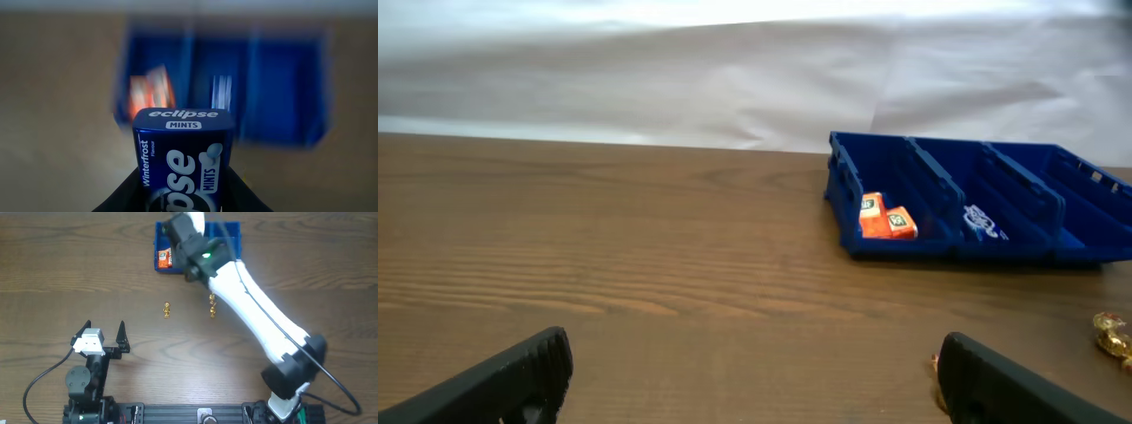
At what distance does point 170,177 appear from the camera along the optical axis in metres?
0.068

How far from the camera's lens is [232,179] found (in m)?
0.071

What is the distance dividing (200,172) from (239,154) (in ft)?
0.960

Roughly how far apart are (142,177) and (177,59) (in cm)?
33.1

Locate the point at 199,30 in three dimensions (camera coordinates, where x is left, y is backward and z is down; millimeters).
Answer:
(-25, -420, -171)

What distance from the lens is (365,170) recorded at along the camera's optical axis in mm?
320

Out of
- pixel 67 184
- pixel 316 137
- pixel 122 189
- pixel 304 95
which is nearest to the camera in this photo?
pixel 122 189

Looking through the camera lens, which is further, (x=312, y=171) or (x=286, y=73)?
(x=286, y=73)

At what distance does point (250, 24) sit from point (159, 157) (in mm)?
429

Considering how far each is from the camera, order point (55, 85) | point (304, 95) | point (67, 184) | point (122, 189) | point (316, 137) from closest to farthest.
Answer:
point (122, 189) → point (316, 137) → point (304, 95) → point (67, 184) → point (55, 85)

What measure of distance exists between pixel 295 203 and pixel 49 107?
48.4 centimetres

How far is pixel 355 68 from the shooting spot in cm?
37.5

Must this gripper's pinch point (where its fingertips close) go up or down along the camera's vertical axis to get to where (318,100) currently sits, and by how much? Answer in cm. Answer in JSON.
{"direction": "up", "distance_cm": 4.0}

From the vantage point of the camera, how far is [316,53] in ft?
0.972

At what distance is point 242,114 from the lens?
1.017 ft

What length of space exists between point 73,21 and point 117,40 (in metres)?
0.127

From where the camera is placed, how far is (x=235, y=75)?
1.223 ft

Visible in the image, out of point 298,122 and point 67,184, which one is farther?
point 67,184

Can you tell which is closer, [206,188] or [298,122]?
[206,188]

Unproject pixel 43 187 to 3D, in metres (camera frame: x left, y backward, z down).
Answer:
(0.257, -0.341, 0.141)

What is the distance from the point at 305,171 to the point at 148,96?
299 mm

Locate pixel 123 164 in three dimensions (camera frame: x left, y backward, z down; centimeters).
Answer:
(11.6, -34.6, 10.2)

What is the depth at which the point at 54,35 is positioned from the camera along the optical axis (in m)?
0.437

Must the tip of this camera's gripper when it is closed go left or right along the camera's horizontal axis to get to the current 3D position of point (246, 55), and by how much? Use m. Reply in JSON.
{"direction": "right", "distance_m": 0.094}

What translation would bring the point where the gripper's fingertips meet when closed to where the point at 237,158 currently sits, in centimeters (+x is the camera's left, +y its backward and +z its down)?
(-8.6, -23.8, 5.9)

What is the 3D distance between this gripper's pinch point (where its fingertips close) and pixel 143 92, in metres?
0.263

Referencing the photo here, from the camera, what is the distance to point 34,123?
1.237 ft
